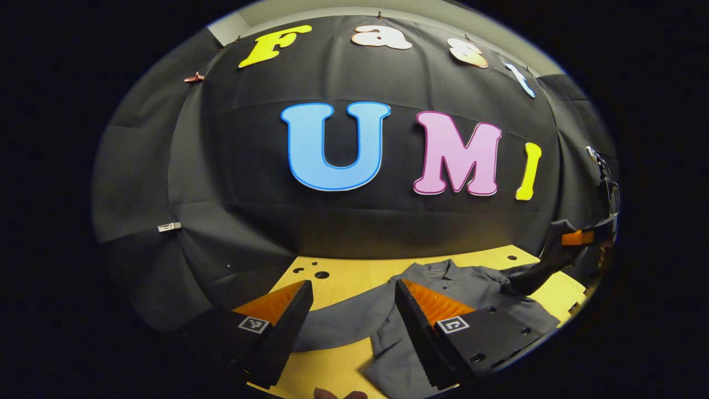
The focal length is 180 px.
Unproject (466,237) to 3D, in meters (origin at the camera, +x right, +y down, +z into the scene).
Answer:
(0.466, 0.157, 0.614)

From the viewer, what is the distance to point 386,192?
551mm

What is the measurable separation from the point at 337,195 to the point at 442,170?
353 millimetres

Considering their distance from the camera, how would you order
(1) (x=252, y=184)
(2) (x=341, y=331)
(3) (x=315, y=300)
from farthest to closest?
(1) (x=252, y=184) > (3) (x=315, y=300) > (2) (x=341, y=331)

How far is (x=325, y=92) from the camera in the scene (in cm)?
45.6

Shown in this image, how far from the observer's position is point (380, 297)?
1.456 feet

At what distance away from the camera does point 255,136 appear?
0.494 m

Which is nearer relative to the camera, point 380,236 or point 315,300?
point 315,300

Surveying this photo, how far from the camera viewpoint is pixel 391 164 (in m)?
0.521

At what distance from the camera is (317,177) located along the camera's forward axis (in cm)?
53.2

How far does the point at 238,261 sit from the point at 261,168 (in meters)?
0.431

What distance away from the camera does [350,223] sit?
596 millimetres

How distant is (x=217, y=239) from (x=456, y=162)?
36.11 inches

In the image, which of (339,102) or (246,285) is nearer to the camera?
(339,102)

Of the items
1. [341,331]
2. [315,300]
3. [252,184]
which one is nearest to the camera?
[341,331]

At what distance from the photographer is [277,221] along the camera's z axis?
59.8cm

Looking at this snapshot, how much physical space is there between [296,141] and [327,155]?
0.374ft

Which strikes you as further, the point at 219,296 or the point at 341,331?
the point at 219,296

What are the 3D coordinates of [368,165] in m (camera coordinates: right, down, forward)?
(0.043, -0.129, 0.520)

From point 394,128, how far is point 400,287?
0.503 meters

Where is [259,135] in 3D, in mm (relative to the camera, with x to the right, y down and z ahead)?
(-315, -260, 493)

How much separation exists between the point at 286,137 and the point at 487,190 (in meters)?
0.734

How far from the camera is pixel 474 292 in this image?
0.390 metres
